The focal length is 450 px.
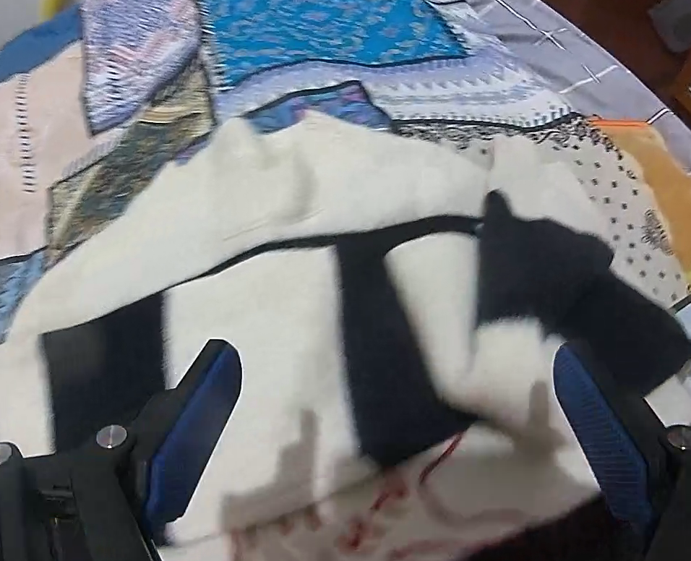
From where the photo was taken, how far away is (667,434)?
67 mm

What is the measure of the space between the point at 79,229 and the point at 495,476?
0.388m

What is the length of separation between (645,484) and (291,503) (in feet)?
0.531

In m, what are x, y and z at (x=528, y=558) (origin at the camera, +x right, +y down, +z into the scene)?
(0.065, 0.110, 0.137)

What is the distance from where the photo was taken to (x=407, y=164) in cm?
27.7

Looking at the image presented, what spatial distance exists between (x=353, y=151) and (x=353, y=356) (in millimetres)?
132

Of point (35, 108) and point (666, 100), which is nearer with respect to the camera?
point (35, 108)

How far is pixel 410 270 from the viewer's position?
0.224 meters

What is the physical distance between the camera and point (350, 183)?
26.5 cm

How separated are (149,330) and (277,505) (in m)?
0.116

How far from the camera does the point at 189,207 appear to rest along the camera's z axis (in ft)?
0.866

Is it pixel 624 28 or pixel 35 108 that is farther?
pixel 624 28

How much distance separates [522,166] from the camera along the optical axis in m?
0.298

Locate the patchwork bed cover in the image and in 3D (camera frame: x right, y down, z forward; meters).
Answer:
[324,14], at (-0.031, -0.307, 0.453)

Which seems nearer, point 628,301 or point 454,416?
point 454,416

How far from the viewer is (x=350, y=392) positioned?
210 mm

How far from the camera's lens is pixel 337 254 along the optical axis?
0.238 metres

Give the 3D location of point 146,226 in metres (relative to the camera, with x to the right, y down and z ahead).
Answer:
(-0.130, -0.032, 0.268)
